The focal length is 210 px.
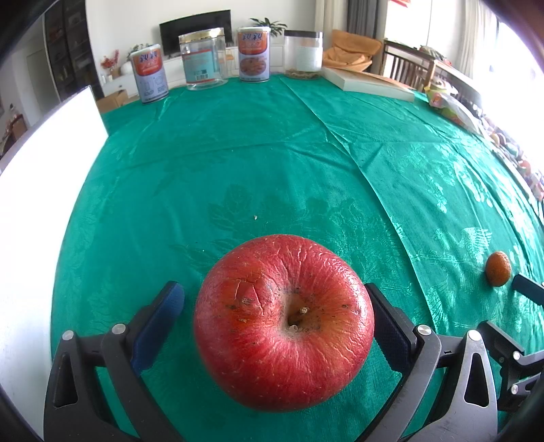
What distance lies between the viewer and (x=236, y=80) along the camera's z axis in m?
0.361

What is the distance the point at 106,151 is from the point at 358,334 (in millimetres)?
335

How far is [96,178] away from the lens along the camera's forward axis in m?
0.182

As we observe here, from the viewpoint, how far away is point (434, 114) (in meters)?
0.323

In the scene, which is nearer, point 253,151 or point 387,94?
point 253,151

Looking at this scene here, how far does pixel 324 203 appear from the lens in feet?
0.501

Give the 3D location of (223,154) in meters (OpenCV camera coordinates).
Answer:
(-0.045, -0.068, 0.190)

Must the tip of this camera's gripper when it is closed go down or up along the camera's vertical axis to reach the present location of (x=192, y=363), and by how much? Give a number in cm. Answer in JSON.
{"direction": "down", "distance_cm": 3.9}

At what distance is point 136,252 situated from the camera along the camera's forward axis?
0.418 feet

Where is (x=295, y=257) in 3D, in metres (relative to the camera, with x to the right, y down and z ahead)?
(0.010, 0.013, 0.082)

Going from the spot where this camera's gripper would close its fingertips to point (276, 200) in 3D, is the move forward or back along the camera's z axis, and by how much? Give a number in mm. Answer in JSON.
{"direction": "forward", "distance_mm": 24}

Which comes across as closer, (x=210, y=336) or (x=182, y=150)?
(x=210, y=336)

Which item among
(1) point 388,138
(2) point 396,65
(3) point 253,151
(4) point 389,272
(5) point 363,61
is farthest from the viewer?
(2) point 396,65

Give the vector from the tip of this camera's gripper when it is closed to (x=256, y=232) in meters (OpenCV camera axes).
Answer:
(-0.008, -0.030, 0.007)

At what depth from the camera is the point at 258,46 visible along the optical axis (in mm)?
285

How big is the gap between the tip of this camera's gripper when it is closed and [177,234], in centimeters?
7.1

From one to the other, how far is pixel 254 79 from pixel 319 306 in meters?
0.419

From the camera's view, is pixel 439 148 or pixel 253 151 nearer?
pixel 253 151

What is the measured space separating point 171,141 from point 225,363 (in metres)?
0.234

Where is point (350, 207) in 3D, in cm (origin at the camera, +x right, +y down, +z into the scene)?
(6.1, -1.3, 15.0)

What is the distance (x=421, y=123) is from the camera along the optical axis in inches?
10.64

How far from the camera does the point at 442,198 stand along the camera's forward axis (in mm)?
159

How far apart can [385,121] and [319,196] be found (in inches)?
8.36

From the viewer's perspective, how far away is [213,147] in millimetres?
199

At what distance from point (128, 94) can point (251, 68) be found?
8.803ft

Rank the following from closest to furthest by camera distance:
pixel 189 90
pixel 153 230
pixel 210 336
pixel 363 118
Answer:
pixel 210 336, pixel 153 230, pixel 363 118, pixel 189 90
